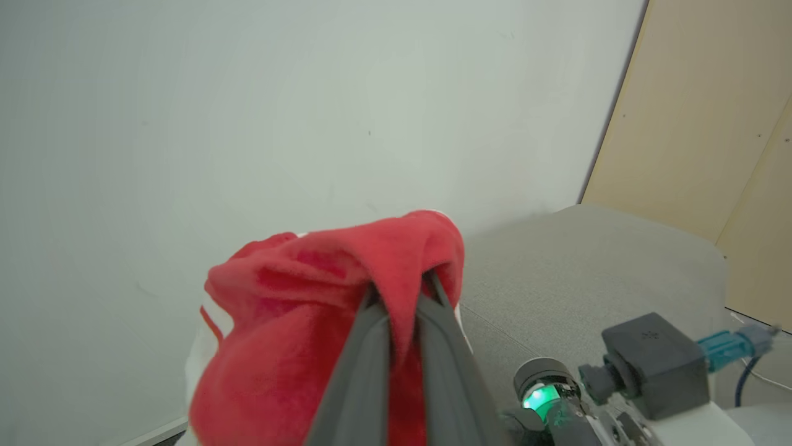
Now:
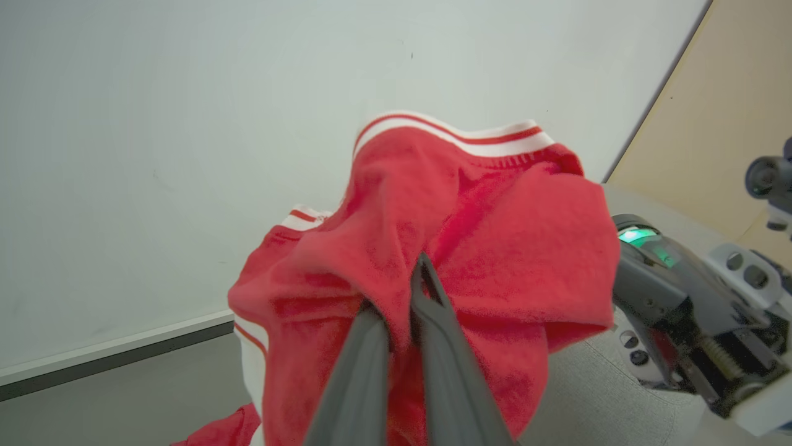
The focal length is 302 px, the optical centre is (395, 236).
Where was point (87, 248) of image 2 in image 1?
[77, 361]
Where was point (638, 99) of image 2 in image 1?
[592, 119]
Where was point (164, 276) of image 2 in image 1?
[156, 374]
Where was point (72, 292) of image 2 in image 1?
[66, 406]
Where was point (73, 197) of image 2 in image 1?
[61, 315]
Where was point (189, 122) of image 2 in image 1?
[166, 226]
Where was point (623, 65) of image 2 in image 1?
[571, 94]
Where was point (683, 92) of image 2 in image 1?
[632, 108]
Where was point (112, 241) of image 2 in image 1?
[101, 350]
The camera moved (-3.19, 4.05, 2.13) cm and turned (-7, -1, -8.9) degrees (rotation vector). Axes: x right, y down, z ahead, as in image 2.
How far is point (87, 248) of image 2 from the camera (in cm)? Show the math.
In image 1: (77, 361)
Lens distortion: too large to triangulate
Depth ≈ 41.7 cm
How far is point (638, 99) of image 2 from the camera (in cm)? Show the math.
In image 1: (592, 119)
Lens distortion: too large to triangulate
Depth ≈ 121.8 cm
